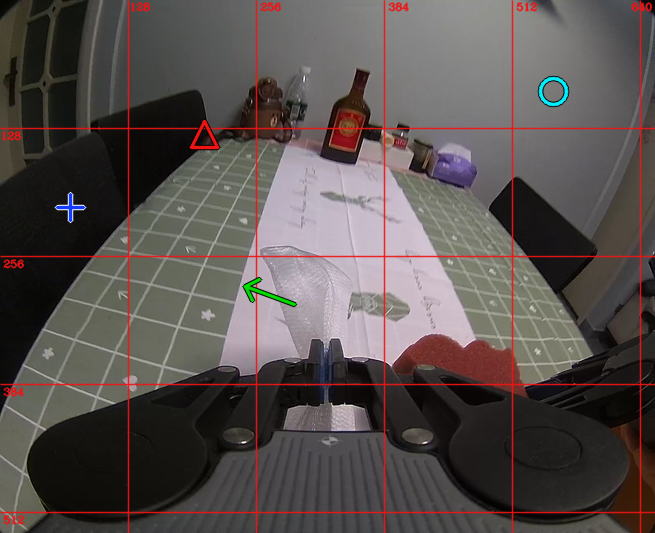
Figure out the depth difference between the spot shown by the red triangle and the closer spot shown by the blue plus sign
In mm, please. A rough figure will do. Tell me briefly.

Roughly 413 millimeters farther from the camera.

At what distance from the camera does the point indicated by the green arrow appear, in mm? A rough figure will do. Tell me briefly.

It's about 330 millimeters away.

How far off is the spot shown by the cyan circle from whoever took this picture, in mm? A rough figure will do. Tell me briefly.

I'd estimate 726 millimeters.

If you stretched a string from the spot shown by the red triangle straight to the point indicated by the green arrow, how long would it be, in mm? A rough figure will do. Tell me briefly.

559 millimeters

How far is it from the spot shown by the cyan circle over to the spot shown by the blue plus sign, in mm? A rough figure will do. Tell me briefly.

Best guess: 1343 millimeters.

